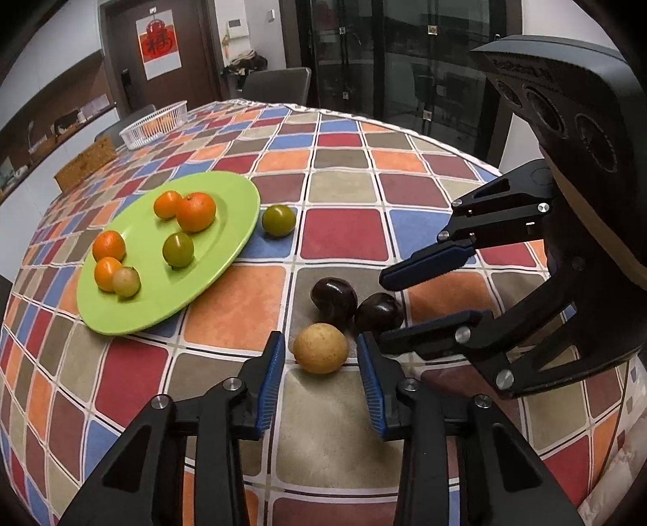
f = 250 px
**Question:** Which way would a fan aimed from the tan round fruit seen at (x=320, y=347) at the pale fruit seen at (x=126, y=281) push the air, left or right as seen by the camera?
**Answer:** left

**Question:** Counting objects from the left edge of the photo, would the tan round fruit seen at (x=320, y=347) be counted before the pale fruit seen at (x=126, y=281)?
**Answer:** no

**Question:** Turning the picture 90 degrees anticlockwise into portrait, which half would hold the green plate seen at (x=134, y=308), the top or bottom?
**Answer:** bottom

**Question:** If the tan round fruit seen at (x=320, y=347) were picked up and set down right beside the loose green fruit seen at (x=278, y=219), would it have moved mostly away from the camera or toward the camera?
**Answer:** away from the camera

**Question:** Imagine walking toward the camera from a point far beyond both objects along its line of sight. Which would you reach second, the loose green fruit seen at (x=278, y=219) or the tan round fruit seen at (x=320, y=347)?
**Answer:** the tan round fruit

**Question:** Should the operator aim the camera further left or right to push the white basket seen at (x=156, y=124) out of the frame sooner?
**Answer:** right

